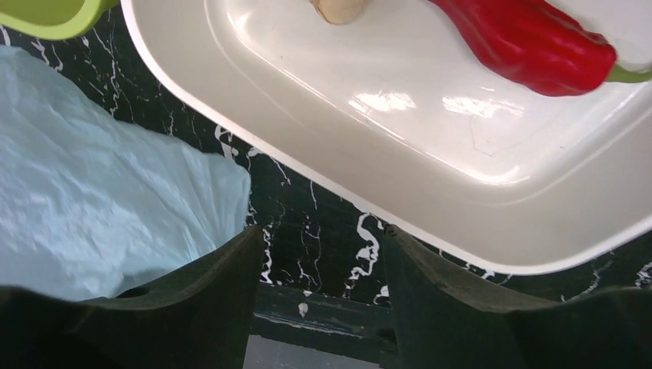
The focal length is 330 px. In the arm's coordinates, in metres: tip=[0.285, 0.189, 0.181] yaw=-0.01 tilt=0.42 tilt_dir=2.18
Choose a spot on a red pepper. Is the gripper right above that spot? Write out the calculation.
Red pepper: at (526, 40)
Going straight down, the gripper lands at: (363, 115)
Error right in the picture ≈ 0.099 m
Error up in the picture ≈ 0.068 m
Picture right, in the arm's axes = (cos(yaw), sin(yaw)) = (cos(-0.01), sin(-0.01)) = (1.000, -0.010)
Picture up, in the arm's axes = (-sin(yaw), cos(yaw)) = (0.010, 1.000)
Move = error right * picture right + error up * picture up = 0.099 * (1.000, -0.010) + 0.068 * (0.010, 1.000) = (0.100, 0.067) m
Goal = tip + move = (0.285, 0.189) + (0.100, 0.067) = (0.385, 0.256) m
Length of the move = sqrt(0.100^2 + 0.067^2) = 0.120 m
Lined up (within 0.02 m)? 0.120 >= 0.02, so no
